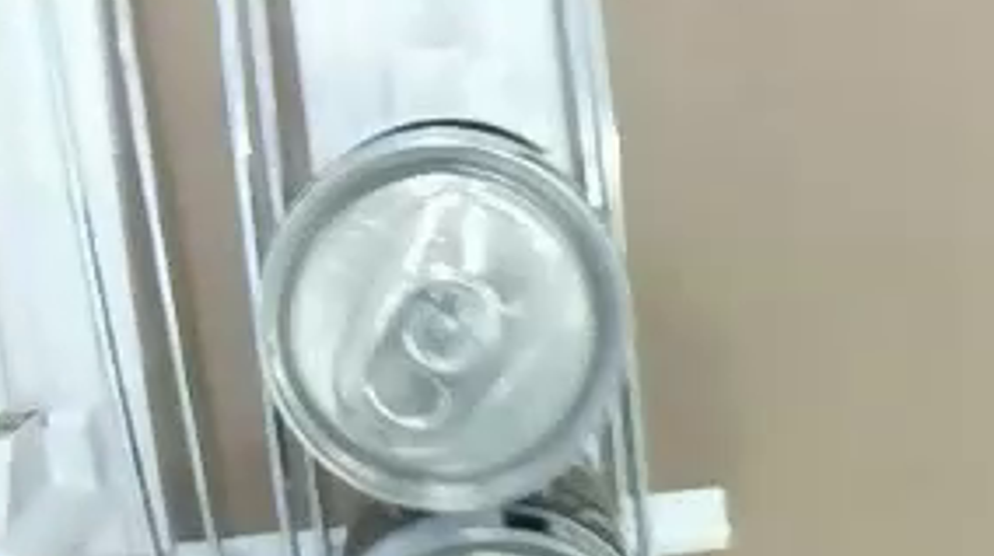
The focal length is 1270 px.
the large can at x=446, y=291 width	55 mm.
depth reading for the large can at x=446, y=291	182 mm.
